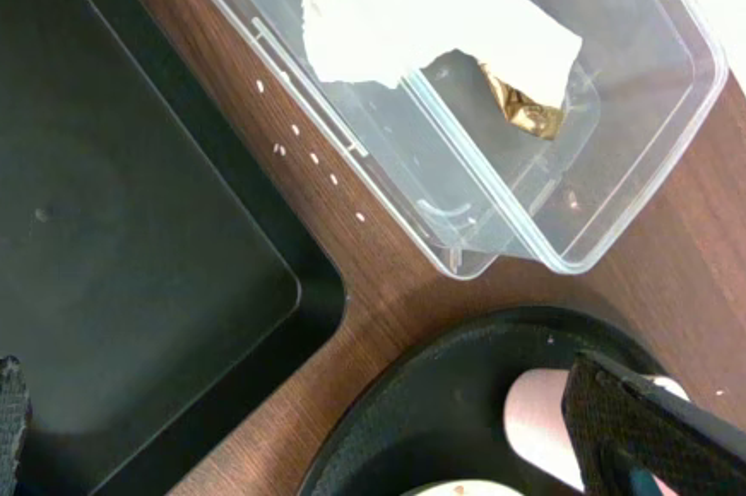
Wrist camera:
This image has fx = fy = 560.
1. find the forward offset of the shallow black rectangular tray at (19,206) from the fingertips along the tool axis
170 mm.
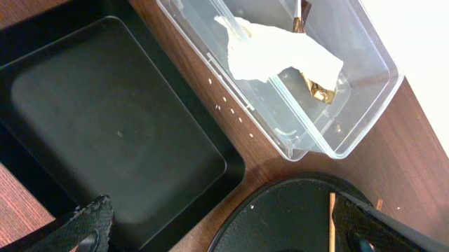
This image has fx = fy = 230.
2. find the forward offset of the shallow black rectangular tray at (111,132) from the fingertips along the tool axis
169 mm.
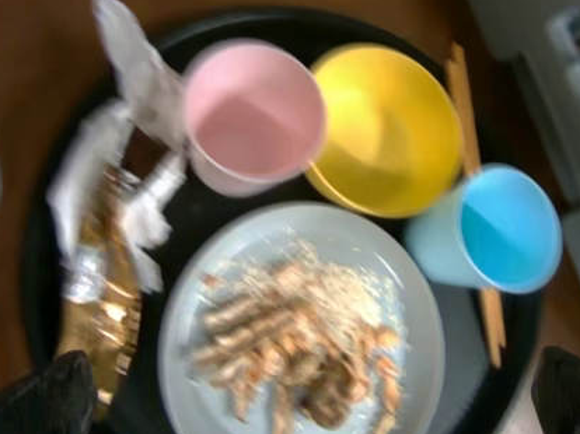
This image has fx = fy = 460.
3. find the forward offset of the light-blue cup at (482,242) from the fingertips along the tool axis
221 mm.
